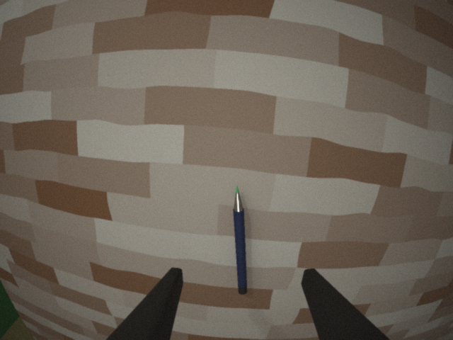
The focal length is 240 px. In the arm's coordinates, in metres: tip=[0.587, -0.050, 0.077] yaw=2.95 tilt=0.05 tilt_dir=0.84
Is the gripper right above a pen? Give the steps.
Pen: at (240, 244)
Where the gripper would land: (242, 241)
Error right in the image ≈ -0.002 m
Error up in the image ≈ -0.002 m
Image right, in the arm's axes = (cos(yaw), sin(yaw)) = (cos(2.95), sin(2.95)) = (-0.982, 0.190)
Image up, in the arm's axes = (-sin(yaw), cos(yaw)) = (-0.190, -0.982)
Move = error right · image right + error up · image up = -0.002 · (-0.982, 0.190) + (-0.002) · (-0.190, -0.982) = (0.002, 0.002) m
Goal = tip + move = (0.587, -0.050) + (0.002, 0.002) = (0.589, -0.048) m
Length of the move = √(0.002² + 0.002²) = 0.003 m
Lined up (within 0.02 m)? 0.003 < 0.02, so yes
